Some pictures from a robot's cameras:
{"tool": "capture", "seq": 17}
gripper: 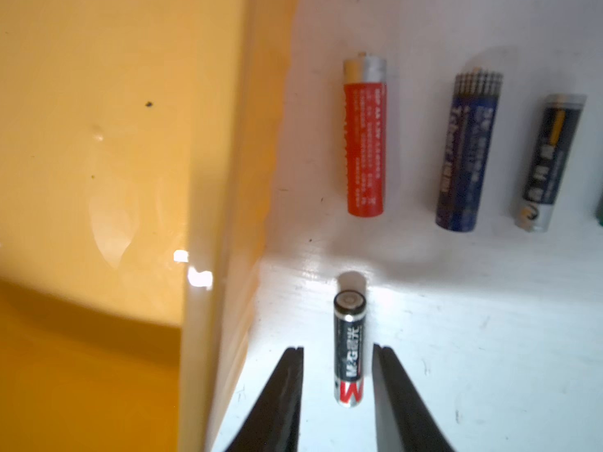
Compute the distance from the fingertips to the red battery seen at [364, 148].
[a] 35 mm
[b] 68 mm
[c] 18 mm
b
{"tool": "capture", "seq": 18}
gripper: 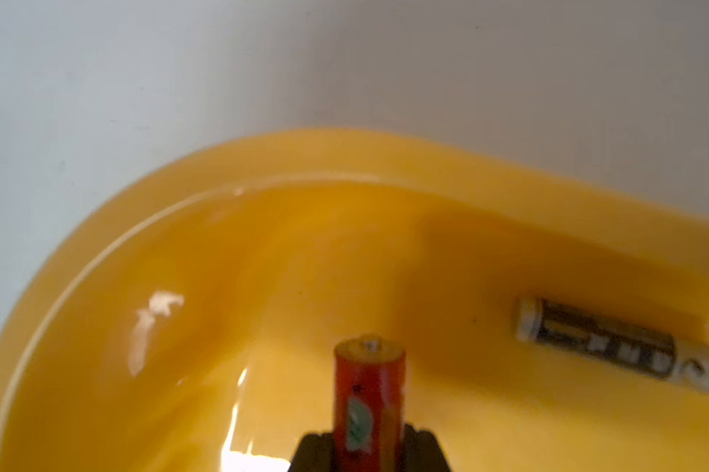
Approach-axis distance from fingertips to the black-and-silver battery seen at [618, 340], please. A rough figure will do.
17 mm
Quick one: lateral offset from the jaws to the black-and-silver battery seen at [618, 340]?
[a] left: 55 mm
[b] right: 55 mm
b
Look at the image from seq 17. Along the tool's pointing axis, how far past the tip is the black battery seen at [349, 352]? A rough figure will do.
12 mm
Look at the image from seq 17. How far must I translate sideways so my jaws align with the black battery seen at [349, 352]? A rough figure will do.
right: 6 mm
